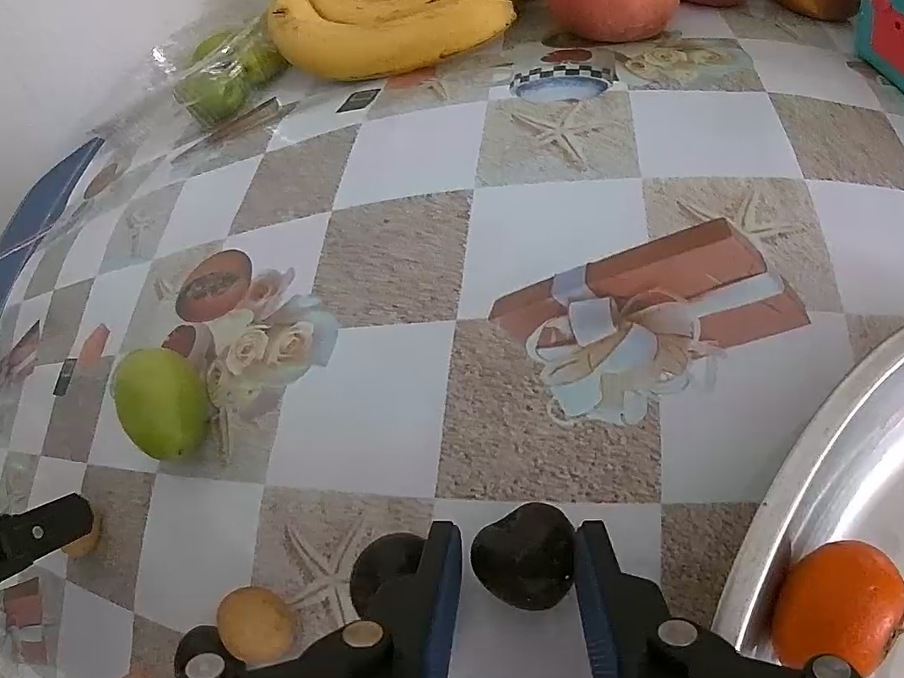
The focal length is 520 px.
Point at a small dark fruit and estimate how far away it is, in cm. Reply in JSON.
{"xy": [521, 553], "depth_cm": 12.2}
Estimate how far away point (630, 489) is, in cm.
14.1
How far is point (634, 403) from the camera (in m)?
0.150
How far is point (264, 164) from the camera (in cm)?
24.2
